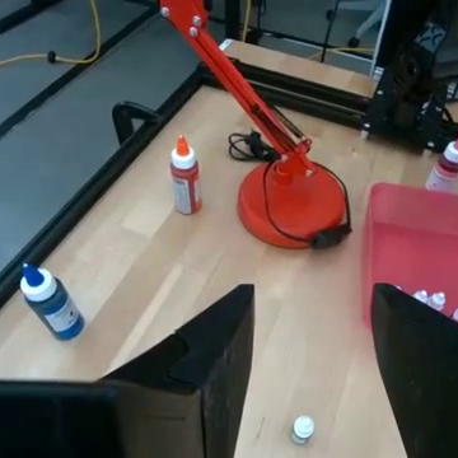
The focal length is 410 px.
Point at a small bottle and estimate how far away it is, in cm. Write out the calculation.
Location: (50, 300)
Endpoints: (36, 311), (64, 288)
Apparent size = √((64 - 36)² + (311 - 288)²) = 36 px
Real size ≈ 3.2 cm
Distance = focal length · real size / apparent size = 410 · 3.2 / 36 = 36.4 cm
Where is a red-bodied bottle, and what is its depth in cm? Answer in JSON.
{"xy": [448, 167], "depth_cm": 55.4}
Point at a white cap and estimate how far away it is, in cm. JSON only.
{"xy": [304, 424], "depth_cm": 37.7}
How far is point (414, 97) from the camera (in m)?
0.65
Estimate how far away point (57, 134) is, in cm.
180.8
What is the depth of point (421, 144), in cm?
67.0
